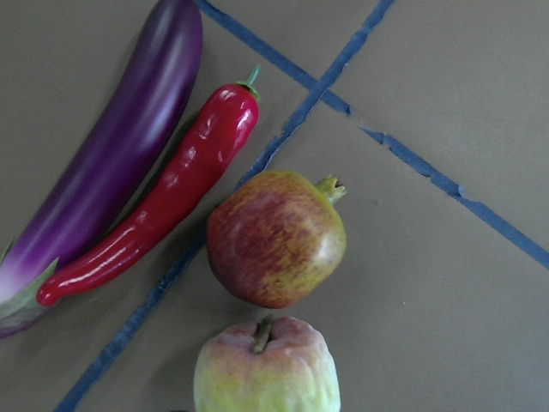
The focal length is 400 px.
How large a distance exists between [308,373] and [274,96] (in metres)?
0.18

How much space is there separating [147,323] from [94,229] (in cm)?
6.7

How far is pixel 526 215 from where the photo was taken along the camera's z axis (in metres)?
0.28

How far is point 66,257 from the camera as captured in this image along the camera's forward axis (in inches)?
9.07

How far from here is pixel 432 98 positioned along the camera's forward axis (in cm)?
29.1

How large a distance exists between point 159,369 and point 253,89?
0.634 ft

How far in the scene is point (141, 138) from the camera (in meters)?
0.24

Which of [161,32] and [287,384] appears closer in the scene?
[287,384]

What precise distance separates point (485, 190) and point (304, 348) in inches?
7.14

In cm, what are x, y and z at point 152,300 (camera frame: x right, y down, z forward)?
(-7.8, 6.1, 25.1)

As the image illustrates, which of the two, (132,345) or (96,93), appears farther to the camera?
(96,93)

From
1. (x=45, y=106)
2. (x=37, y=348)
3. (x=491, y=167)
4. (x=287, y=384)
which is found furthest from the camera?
(x=491, y=167)

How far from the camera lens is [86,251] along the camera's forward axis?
0.24 metres

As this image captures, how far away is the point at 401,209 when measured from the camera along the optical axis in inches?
10.85

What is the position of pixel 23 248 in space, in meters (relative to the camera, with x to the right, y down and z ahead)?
(-0.145, 0.025, 0.227)

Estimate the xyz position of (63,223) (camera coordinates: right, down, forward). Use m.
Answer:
(-0.123, 0.011, 0.231)

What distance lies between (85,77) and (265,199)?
16.7 centimetres

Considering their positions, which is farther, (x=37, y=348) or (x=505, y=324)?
(x=505, y=324)

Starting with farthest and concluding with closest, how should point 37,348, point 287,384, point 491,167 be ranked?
point 491,167
point 37,348
point 287,384

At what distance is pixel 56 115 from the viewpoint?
0.27 m

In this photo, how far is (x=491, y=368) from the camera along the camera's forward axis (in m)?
0.27

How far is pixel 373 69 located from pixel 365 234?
12.2cm

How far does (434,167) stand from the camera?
11.12 inches
